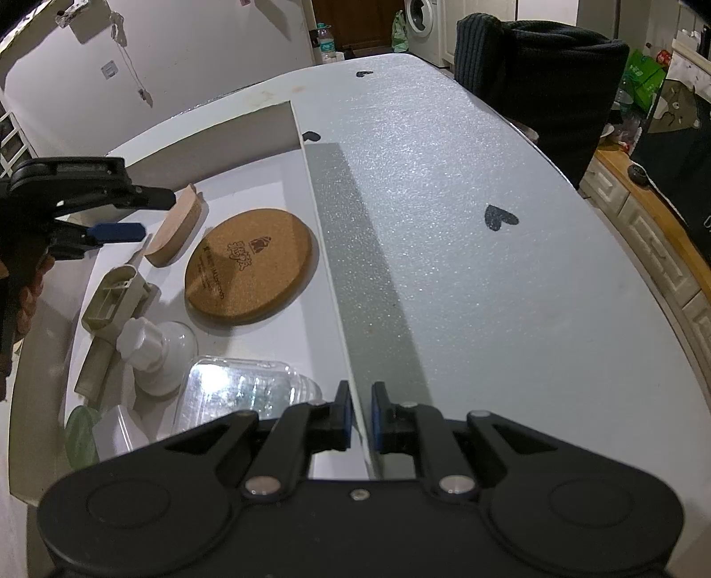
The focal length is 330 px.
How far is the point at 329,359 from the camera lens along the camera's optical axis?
0.18 meters

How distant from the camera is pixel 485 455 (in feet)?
0.22

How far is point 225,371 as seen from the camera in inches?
7.16

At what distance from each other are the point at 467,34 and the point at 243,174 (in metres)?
0.33

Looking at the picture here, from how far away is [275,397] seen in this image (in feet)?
0.55

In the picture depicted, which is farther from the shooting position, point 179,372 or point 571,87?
point 571,87

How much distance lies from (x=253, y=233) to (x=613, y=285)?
26.3cm

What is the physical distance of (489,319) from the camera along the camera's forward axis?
0.18m

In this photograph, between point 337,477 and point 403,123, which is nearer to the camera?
point 337,477

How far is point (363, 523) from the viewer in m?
0.04

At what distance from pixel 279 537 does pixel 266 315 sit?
0.560 feet

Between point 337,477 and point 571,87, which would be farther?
point 571,87

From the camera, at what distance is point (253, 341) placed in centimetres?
19.5

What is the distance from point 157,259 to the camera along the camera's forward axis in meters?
0.23

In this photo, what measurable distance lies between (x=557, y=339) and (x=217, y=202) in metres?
0.29

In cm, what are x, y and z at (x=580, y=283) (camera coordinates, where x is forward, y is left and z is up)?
(18.8, -14.5, 1.7)

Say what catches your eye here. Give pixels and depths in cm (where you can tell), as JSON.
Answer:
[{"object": "dark knitted cloth", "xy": [541, 75], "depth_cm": 34.0}, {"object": "white table", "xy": [489, 266], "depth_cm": 20.2}, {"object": "green disc", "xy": [82, 436]}, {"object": "round cork coaster", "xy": [249, 266], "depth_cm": 21.3}, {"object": "clear plastic container", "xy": [240, 387]}]

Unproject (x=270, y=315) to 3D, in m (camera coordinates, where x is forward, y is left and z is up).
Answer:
(0.202, 0.058, -0.004)
